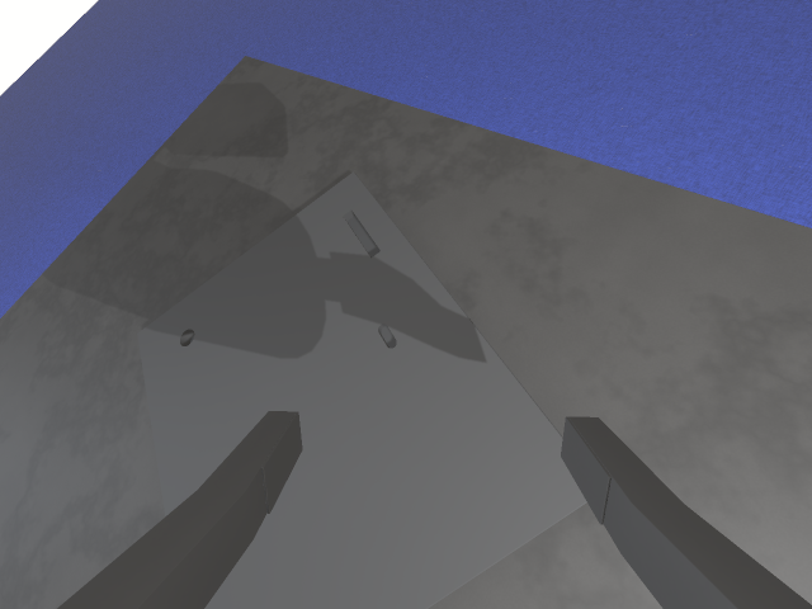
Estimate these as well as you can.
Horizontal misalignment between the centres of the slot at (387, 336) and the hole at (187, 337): 14 centimeters
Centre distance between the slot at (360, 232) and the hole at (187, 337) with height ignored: 13 centimeters
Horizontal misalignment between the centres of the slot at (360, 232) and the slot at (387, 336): 7 centimeters
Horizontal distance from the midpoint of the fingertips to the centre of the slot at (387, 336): 6 centimeters
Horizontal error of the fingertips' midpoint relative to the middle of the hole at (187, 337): 18 centimeters
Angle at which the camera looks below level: 62°
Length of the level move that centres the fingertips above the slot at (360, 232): 13 centimeters
